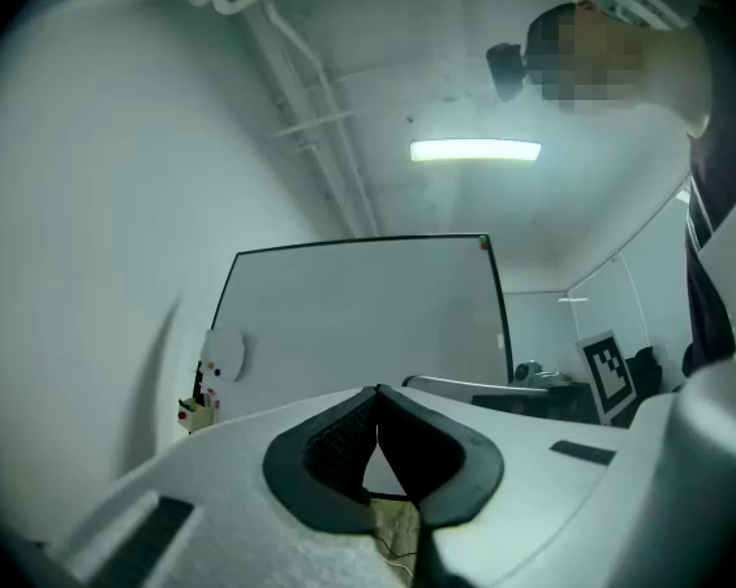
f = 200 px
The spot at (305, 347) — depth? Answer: 2.2 ft
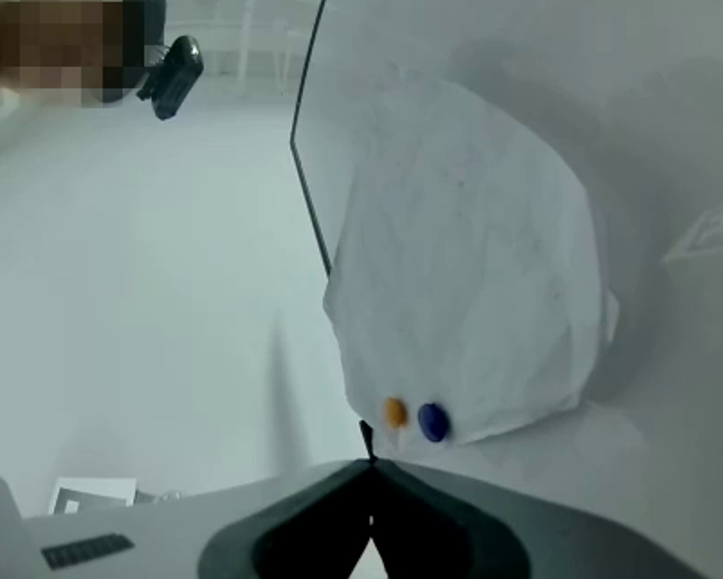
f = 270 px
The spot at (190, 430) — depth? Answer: 1.6 ft
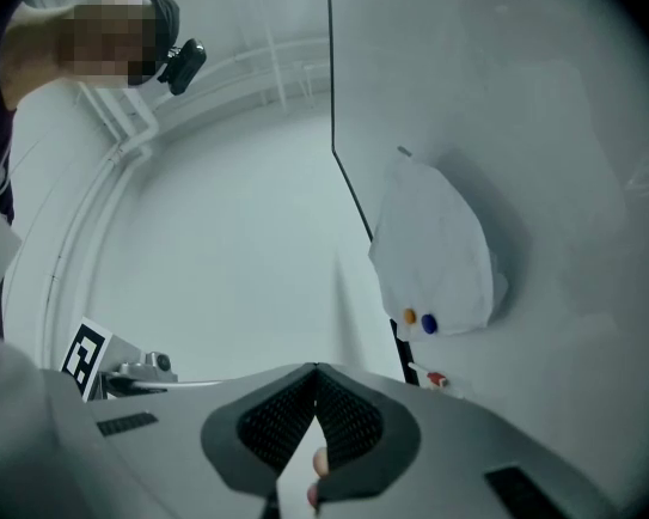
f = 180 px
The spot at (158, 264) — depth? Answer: 2.8 ft
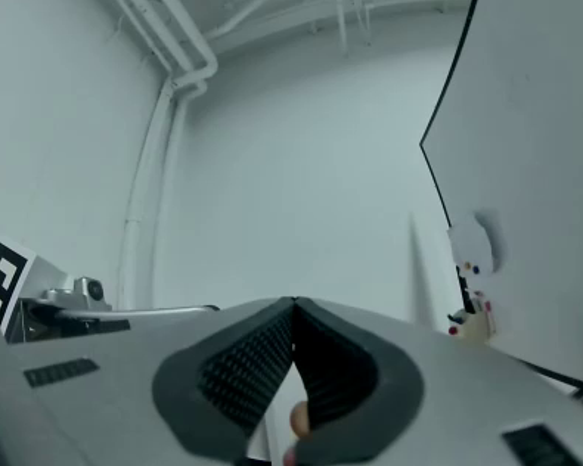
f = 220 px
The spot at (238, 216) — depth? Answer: 5.0 ft
